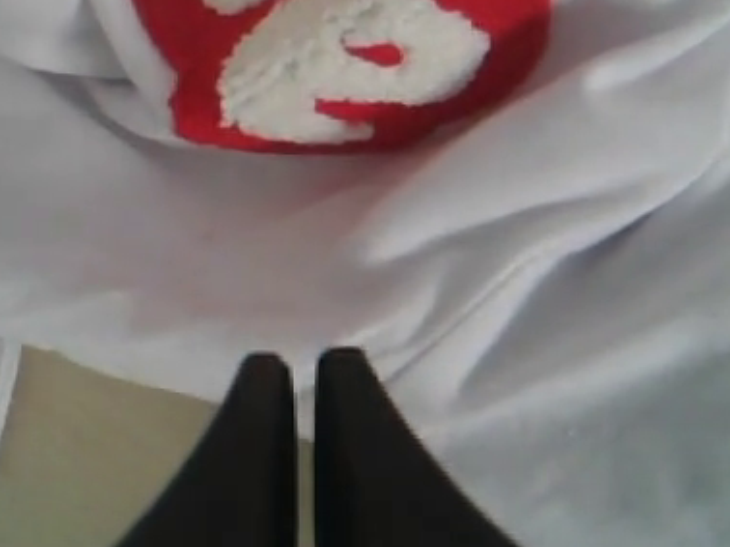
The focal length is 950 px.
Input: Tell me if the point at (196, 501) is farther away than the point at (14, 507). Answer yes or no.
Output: no
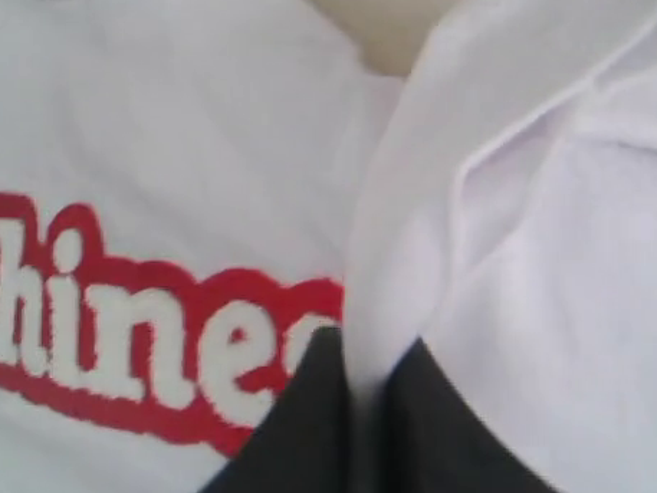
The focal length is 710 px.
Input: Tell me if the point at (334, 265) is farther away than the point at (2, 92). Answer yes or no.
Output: no
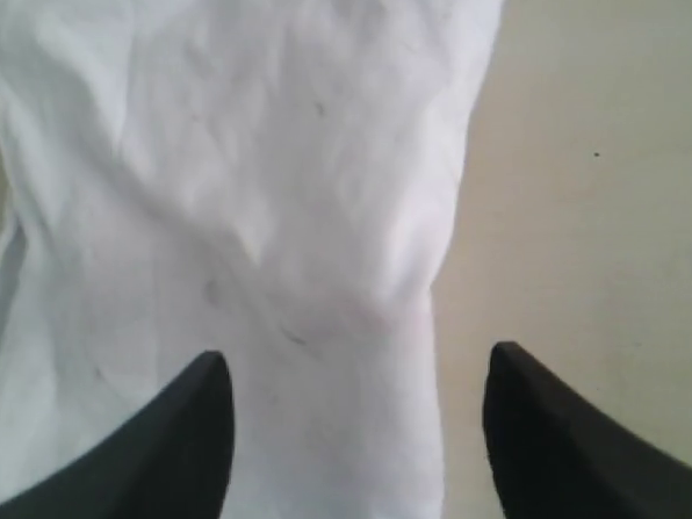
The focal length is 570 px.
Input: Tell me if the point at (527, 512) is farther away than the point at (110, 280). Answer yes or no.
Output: no
